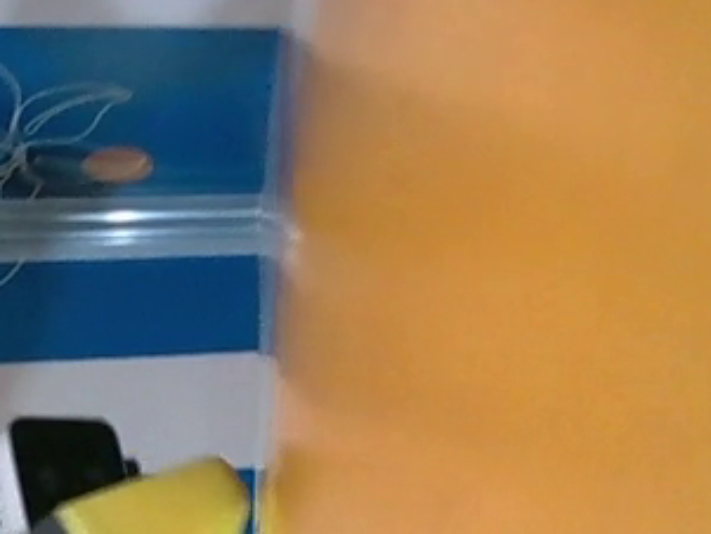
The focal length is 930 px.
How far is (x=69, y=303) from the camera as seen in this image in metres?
0.829

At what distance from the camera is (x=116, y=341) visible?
2.709 feet

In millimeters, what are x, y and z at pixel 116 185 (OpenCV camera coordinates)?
(-214, -73, 826)

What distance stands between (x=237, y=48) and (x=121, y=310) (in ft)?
0.948

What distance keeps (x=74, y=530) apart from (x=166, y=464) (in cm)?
62.1

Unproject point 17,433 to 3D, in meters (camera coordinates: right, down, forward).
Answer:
(-0.105, 0.052, 0.277)

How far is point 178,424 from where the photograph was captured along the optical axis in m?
0.810

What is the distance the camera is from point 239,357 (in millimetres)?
848

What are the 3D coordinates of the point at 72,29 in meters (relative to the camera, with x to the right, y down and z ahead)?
(-0.190, -0.158, 0.621)

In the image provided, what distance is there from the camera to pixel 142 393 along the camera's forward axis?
0.813 metres

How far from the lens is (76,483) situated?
0.917 feet

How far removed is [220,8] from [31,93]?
0.164 meters

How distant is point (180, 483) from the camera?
0.648ft

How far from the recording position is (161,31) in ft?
2.094

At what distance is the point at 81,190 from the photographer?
2.695 feet
